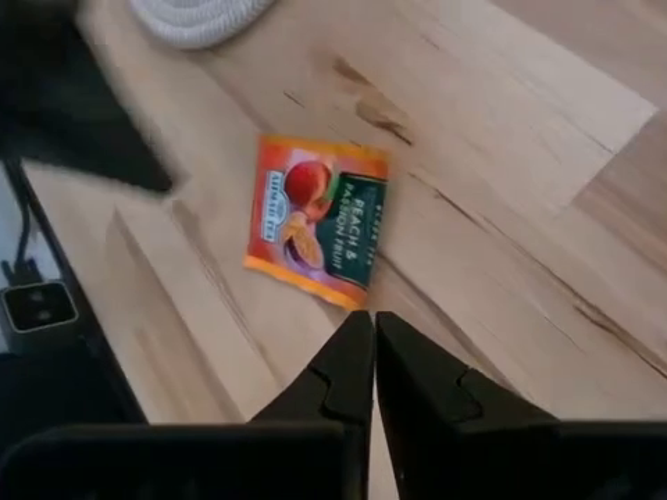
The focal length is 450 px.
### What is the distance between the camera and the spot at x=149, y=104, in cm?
Approximately 27.8 cm

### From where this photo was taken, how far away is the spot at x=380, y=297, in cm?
Approximately 17.8 cm

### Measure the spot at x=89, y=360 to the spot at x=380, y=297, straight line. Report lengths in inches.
Approximately 11.6 in

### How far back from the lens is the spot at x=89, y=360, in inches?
Approximately 14.4 in

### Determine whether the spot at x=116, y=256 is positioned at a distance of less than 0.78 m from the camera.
Yes

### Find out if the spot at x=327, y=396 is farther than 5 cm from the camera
Yes

